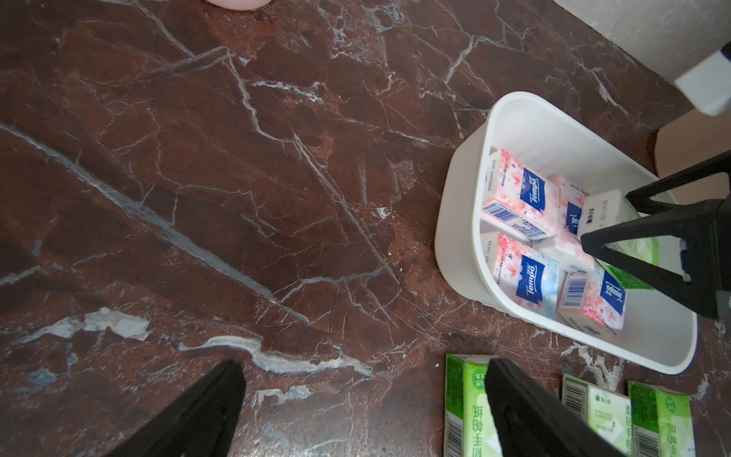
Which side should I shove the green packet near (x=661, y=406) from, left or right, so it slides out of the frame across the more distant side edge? right
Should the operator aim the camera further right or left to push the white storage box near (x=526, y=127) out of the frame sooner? left
